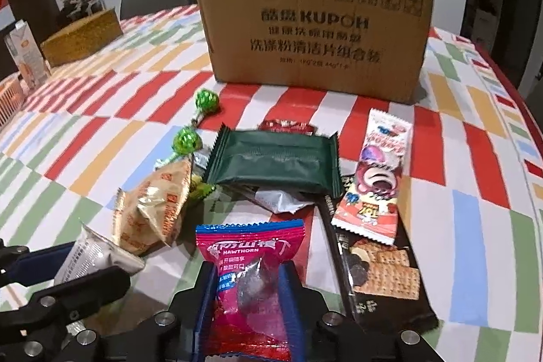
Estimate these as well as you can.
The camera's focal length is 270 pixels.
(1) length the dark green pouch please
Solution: I'd guess 9.0 cm.
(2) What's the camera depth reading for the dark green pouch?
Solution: 18.1 cm or so.
